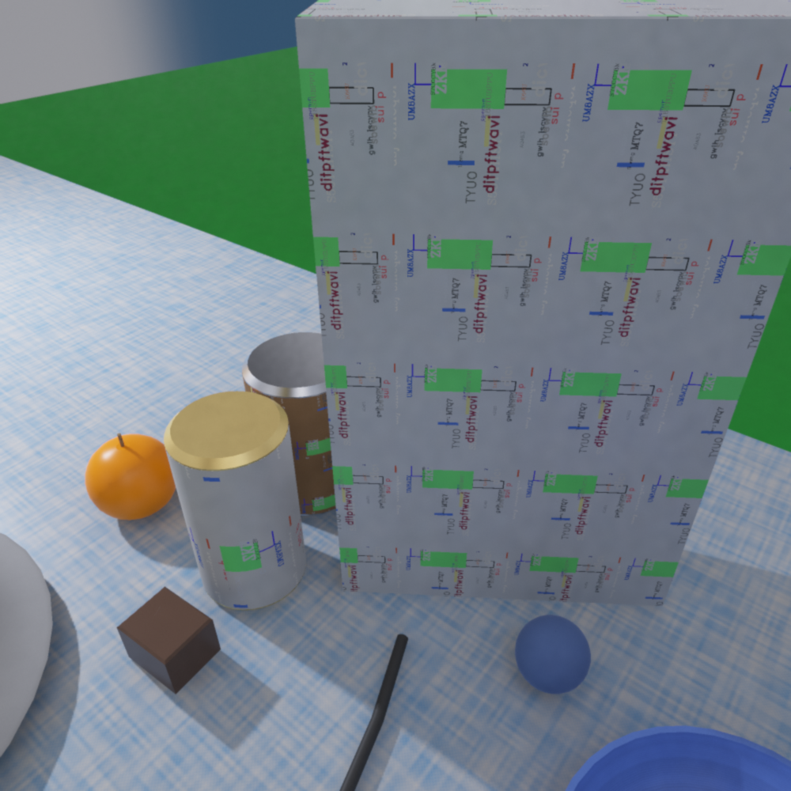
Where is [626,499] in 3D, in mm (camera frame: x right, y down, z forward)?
(123, 55, 358)

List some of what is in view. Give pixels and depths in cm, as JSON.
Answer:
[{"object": "ball", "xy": [553, 654], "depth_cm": 34.3}]

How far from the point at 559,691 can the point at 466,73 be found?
0.970 feet

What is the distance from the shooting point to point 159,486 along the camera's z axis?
44.8cm

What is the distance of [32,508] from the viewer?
479mm

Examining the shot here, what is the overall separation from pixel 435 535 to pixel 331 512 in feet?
0.37

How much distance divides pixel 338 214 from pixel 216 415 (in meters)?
0.14

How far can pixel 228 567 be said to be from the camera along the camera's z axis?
1.249ft

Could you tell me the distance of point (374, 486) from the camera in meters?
0.36

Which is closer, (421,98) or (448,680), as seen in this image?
(421,98)

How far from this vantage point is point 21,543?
17.81 inches

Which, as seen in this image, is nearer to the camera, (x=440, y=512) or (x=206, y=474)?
(x=206, y=474)

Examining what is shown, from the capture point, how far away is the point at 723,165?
0.832ft

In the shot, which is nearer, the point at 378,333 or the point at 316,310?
the point at 378,333

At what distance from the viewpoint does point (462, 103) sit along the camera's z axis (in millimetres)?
246

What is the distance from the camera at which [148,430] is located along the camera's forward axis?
549 mm

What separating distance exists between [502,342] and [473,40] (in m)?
0.12

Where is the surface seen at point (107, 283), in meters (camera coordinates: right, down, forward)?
(-0.329, -0.128, 0.765)
